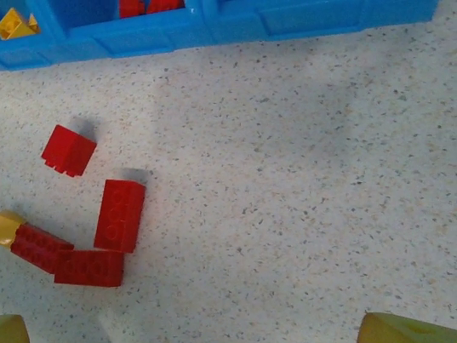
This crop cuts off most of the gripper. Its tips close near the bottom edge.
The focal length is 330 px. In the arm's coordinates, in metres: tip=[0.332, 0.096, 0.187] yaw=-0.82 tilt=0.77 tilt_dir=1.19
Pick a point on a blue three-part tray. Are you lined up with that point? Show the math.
Blue three-part tray: pixel (169, 38)
Spot straight below the gripper: (280, 300)
Error right in the image ≈ -0.071 m
Error up in the image ≈ 0.219 m
Image right, in the arm's axes = (cos(yaw), sin(yaw)) = (cos(-0.82), sin(-0.82)) = (0.682, -0.731)
Image up, in the arm's axes = (-sin(yaw), cos(yaw)) = (0.731, 0.682)
Move = error right × image right + error up × image up = -0.071 × (0.682, -0.731) + 0.219 × (0.731, 0.682) = (0.112, 0.201) m
Goal = tip + move = (0.332, 0.096) + (0.112, 0.201) = (0.444, 0.297) m
Distance to move = √(0.112² + 0.201²) = 0.230 m
Lined up (within 0.02 m)? 0.230 ≥ 0.02, so no
